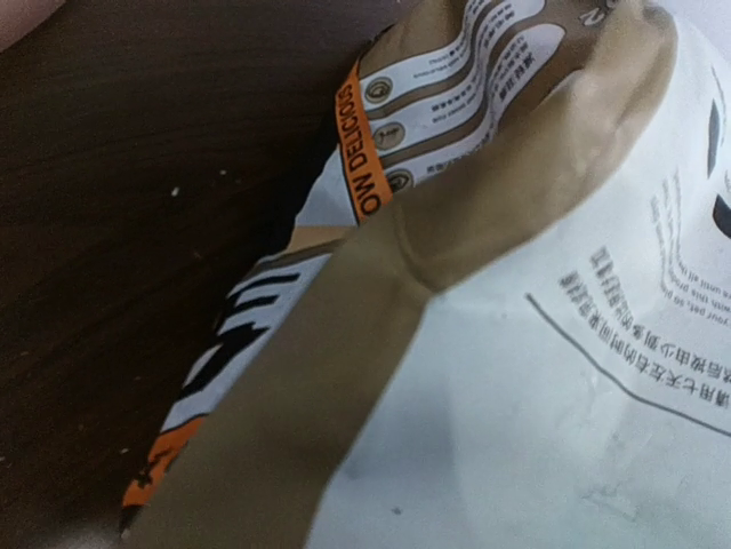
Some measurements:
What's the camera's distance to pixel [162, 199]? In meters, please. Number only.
0.12
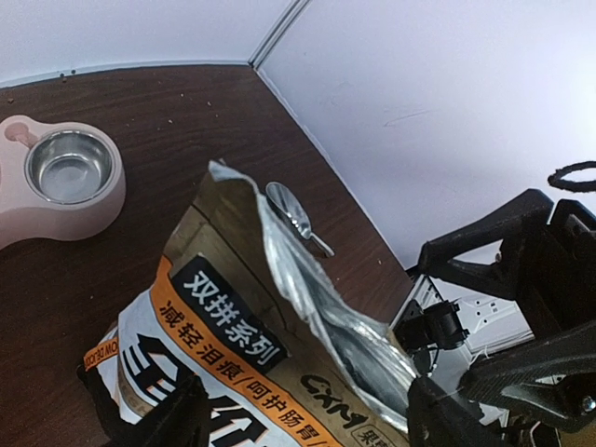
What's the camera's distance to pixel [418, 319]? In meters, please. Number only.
0.56
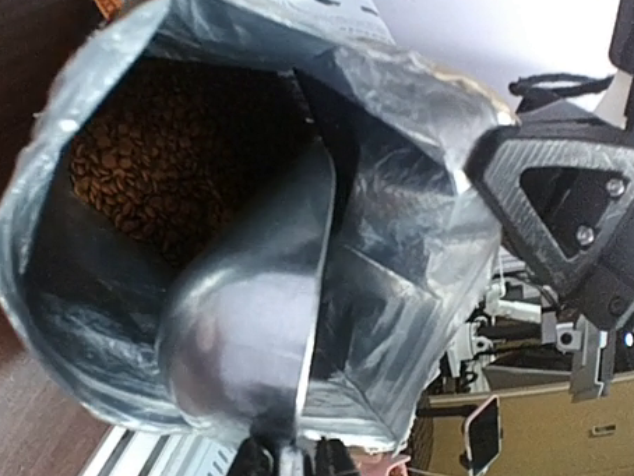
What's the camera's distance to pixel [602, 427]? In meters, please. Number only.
2.25
